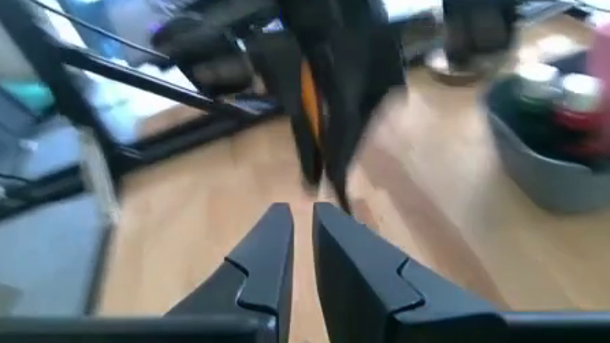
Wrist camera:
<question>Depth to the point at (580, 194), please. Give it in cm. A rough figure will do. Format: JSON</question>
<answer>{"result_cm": 40}</answer>
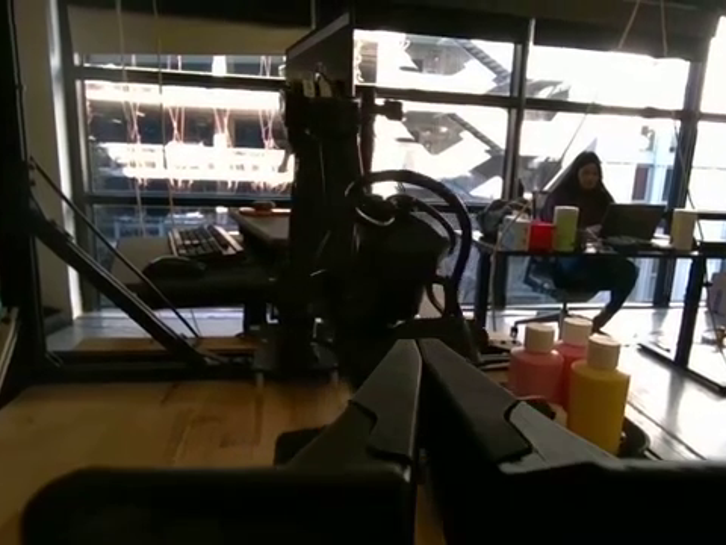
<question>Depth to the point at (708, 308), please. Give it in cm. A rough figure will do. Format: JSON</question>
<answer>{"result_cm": 387}</answer>
